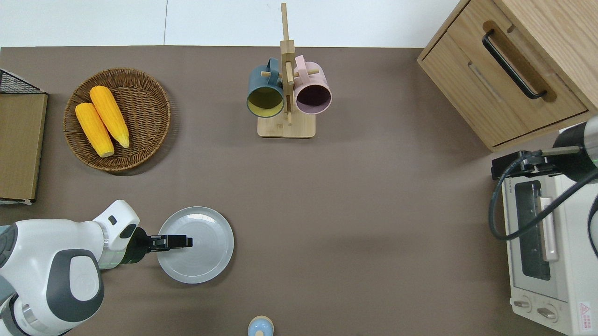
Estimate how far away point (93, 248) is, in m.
0.546
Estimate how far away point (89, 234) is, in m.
0.548
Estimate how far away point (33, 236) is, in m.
0.471
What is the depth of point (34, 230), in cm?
47.5
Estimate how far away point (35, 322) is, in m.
0.451
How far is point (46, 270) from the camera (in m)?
0.467
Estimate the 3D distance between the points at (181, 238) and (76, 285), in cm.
23.4
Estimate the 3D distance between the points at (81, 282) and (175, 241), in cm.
20.4
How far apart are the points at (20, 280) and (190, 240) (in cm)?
32.4
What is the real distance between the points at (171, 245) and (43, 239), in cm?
22.7
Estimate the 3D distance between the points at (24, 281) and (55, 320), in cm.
6.9
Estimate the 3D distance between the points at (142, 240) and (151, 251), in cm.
4.7
